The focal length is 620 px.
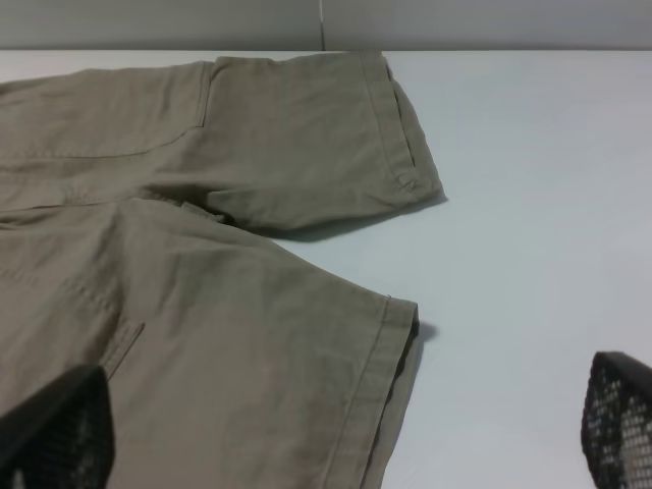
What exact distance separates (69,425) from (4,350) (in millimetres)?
383

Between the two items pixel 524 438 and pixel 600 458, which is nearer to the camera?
pixel 600 458

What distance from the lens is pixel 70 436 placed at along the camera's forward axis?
99 mm

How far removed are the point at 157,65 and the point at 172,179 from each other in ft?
0.749

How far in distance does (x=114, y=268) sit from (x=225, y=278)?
8.6 cm

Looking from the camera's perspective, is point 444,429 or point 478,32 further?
point 478,32

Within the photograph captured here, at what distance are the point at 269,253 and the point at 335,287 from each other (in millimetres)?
60

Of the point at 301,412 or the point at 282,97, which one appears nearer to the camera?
the point at 301,412

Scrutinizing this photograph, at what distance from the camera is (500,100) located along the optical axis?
2.038 ft

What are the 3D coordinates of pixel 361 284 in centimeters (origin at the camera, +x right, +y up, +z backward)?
(2.5, -3.1, -47.9)

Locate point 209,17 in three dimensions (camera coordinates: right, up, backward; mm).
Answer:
(-131, 250, -688)

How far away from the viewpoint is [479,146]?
57.8 centimetres

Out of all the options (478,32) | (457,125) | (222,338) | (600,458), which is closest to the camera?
(600,458)

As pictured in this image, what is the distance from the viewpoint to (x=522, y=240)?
0.501m

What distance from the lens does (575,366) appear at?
1.399ft

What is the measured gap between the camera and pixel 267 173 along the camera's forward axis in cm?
54.3

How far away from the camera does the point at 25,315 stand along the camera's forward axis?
448 millimetres

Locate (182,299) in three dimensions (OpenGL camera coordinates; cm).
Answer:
(-10.7, -4.0, -45.9)

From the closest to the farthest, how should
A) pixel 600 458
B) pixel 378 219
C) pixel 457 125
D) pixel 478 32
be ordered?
1. pixel 600 458
2. pixel 378 219
3. pixel 457 125
4. pixel 478 32

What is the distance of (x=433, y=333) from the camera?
1.467 feet

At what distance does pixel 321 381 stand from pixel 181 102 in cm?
31.6

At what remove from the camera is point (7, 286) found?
47.4 cm

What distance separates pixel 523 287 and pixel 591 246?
0.238 feet
